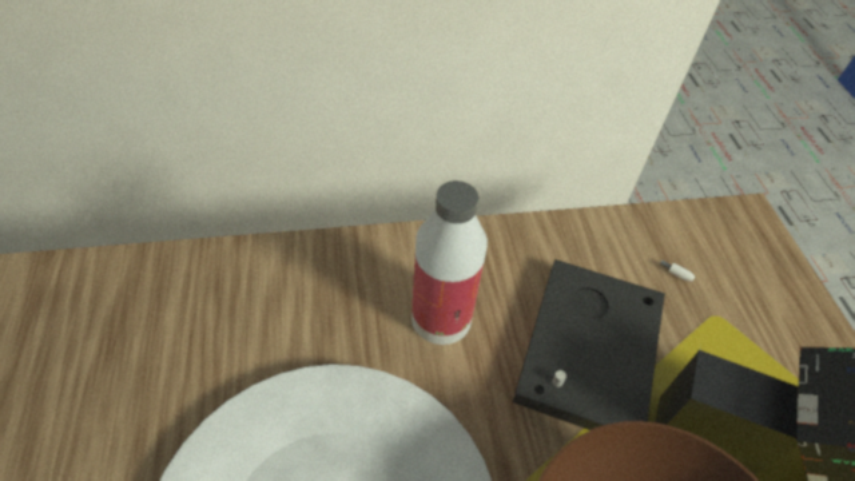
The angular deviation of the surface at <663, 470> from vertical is 32°.
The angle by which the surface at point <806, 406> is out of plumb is 55°.
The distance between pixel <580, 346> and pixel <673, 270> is 14 cm.
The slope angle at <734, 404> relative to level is 0°.
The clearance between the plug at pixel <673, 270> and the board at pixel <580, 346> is 4 cm.
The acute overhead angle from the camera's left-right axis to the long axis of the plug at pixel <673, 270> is 36°.
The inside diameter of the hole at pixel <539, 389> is 1 cm.
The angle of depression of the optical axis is 51°.
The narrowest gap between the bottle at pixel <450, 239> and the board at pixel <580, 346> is 5 cm.
